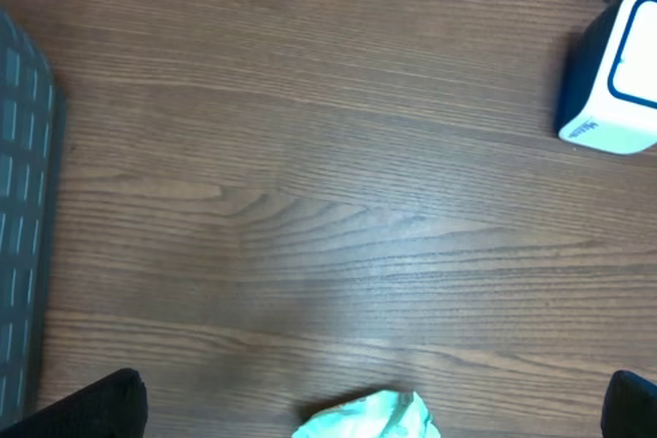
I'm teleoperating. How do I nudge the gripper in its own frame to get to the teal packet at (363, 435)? left 0.1 inches, down 8.7 inches and forward 6.8 inches
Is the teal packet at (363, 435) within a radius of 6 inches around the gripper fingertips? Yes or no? no
